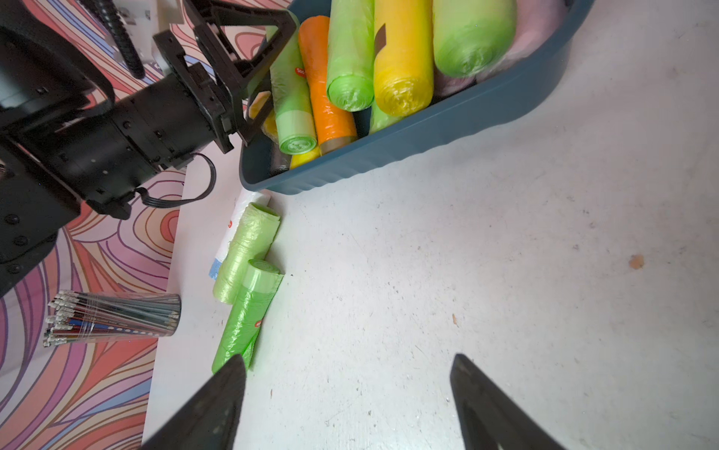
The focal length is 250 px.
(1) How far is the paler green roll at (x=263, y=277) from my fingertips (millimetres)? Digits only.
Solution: 257
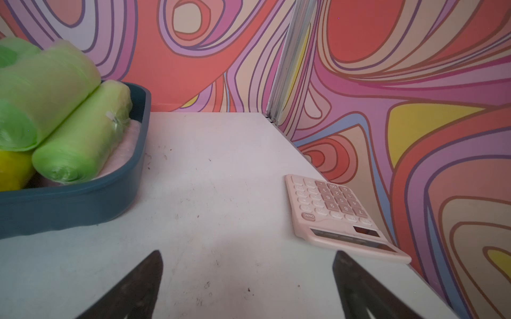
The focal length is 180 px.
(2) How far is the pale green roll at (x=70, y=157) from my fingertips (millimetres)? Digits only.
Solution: 180
